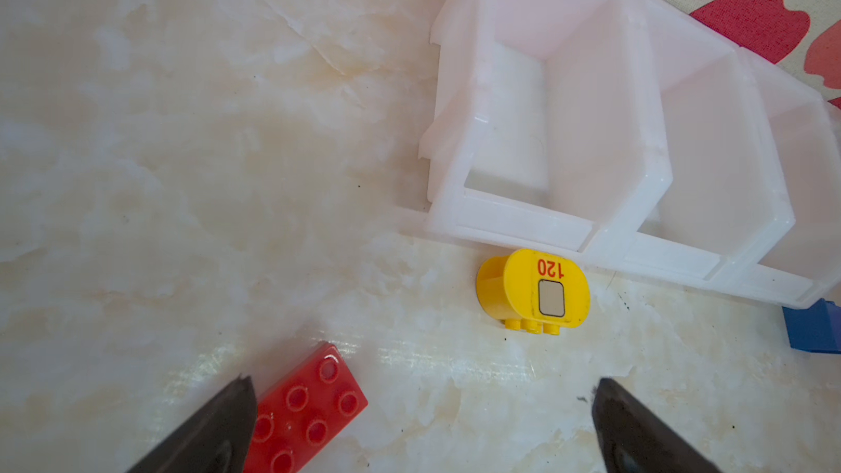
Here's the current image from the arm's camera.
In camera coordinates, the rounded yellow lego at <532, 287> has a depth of 20.3 centimeters.
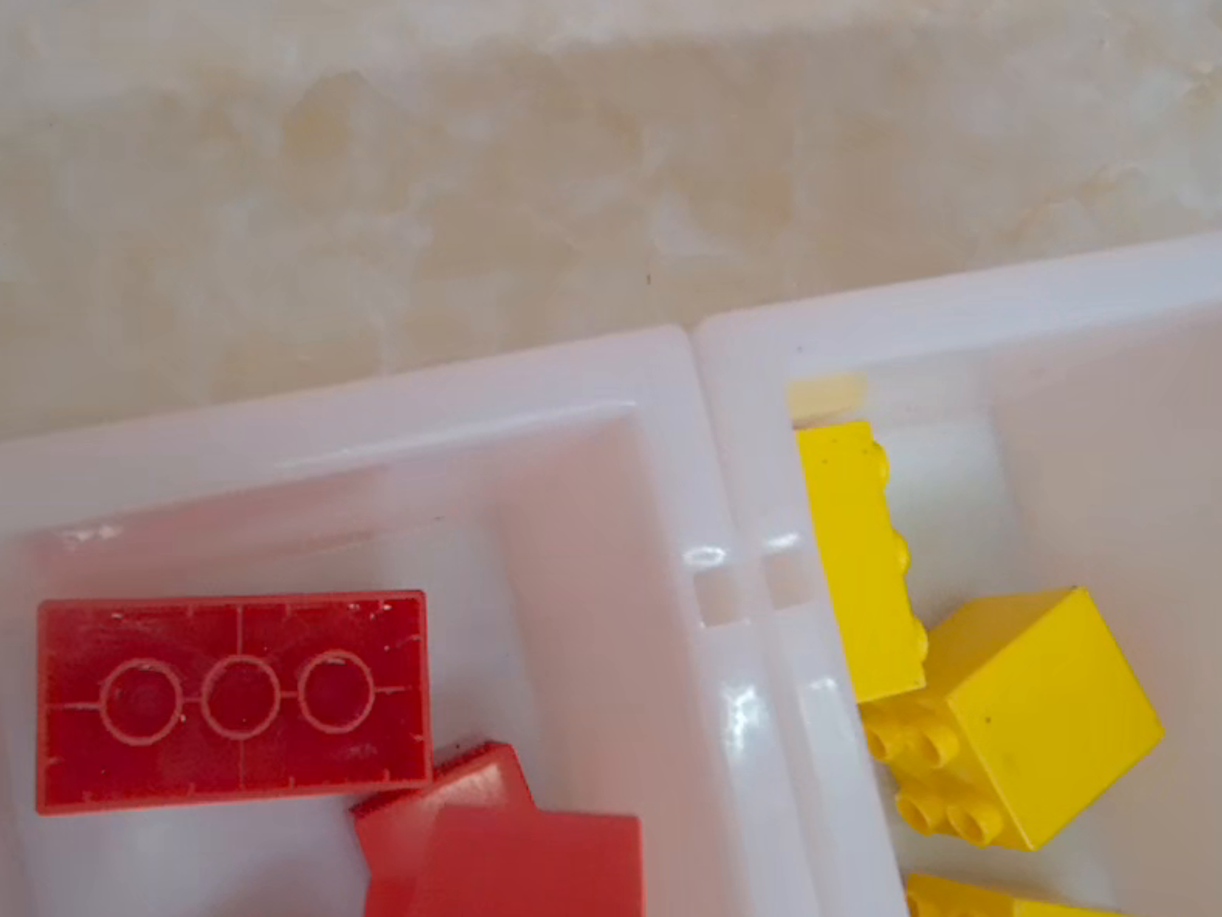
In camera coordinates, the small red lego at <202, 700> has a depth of 17.4 centimeters.
